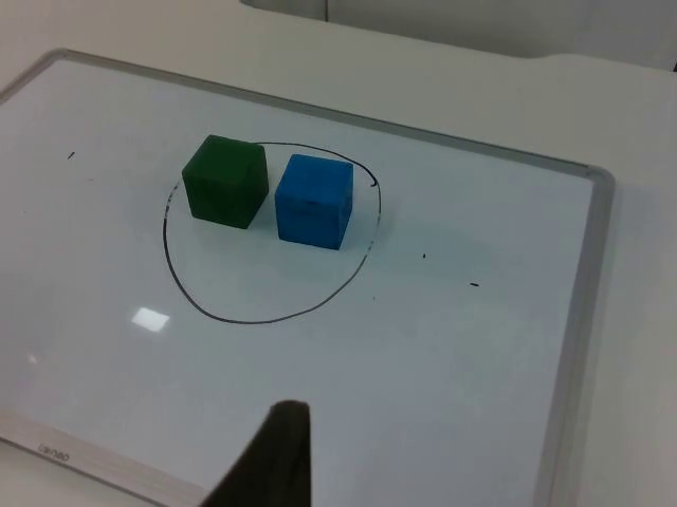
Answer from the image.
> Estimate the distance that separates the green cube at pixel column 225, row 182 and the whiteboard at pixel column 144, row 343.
13.1 centimeters
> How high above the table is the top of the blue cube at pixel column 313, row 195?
5.3 centimeters
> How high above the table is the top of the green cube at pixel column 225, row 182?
5.2 centimeters
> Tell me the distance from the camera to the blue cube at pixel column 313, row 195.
46.8 centimeters
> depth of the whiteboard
44.3 centimeters
